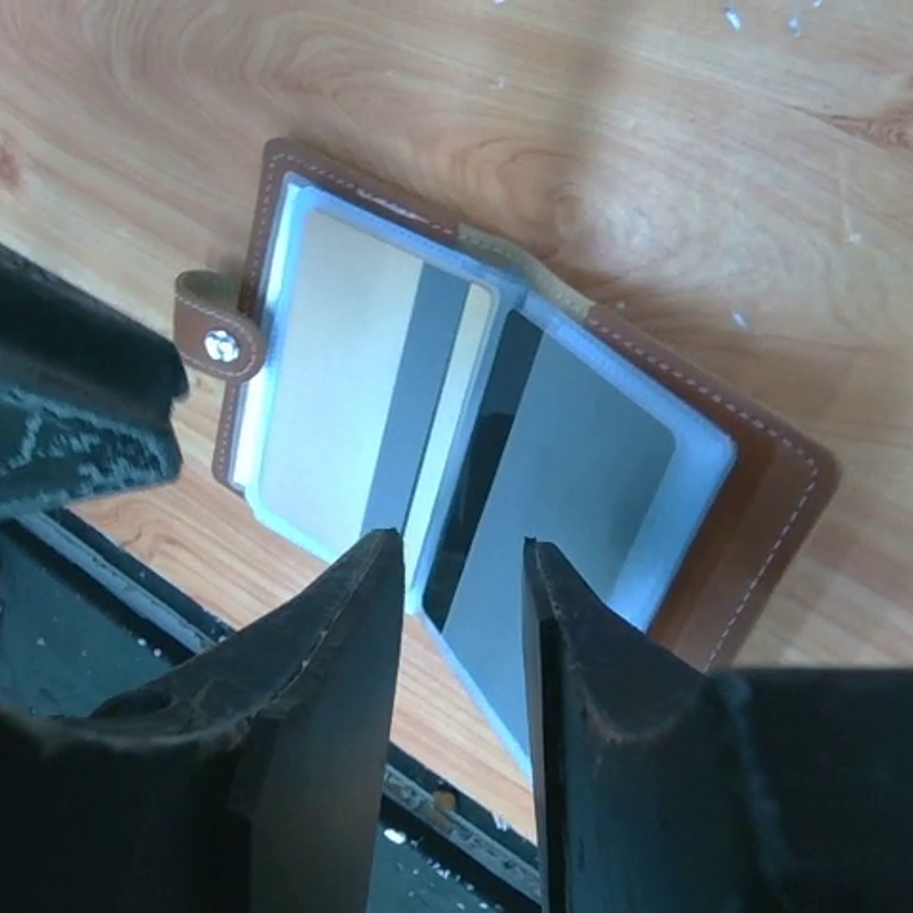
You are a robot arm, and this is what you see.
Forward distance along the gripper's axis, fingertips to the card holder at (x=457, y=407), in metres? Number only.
0.045

